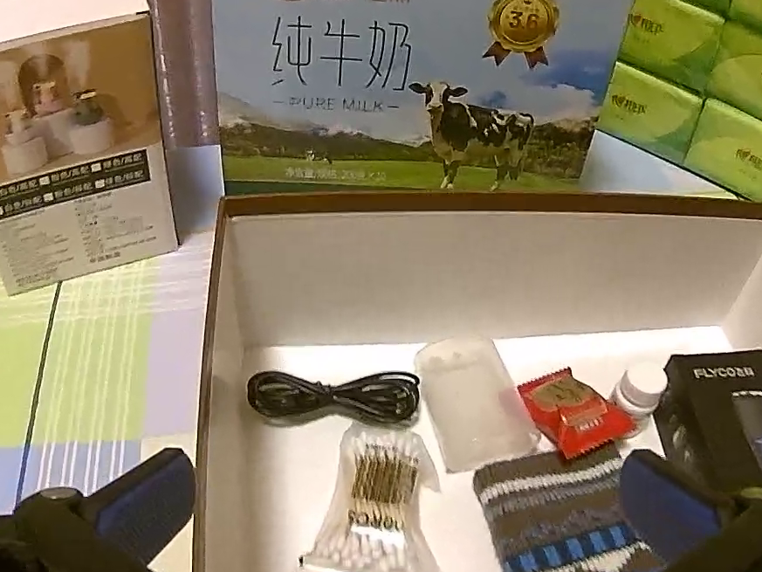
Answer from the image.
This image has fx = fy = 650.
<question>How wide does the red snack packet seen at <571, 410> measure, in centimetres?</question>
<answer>4.0</answer>
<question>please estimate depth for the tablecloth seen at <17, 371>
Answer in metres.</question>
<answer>0.353</answer>
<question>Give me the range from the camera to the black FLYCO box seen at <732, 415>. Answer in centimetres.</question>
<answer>33.4</answer>
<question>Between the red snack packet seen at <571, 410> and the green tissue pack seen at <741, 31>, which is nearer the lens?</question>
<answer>red snack packet</answer>
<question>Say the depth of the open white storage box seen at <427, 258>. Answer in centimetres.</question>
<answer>35.3</answer>
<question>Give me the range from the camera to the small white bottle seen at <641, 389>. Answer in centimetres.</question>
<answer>34.1</answer>
